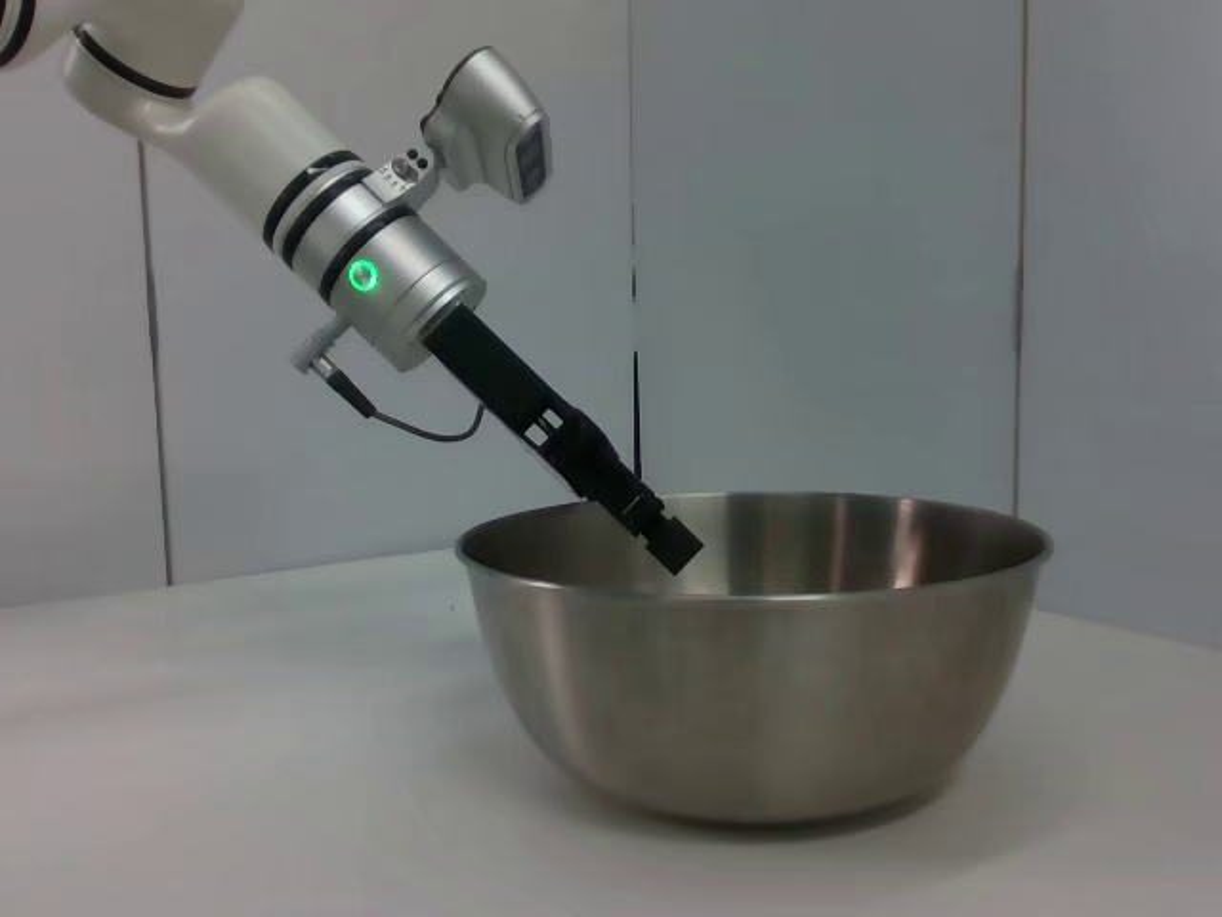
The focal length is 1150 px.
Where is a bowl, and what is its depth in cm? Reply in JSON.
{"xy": [821, 667], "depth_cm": 34.6}
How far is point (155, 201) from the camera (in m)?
0.768
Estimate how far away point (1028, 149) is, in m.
0.653
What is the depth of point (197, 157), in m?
0.476
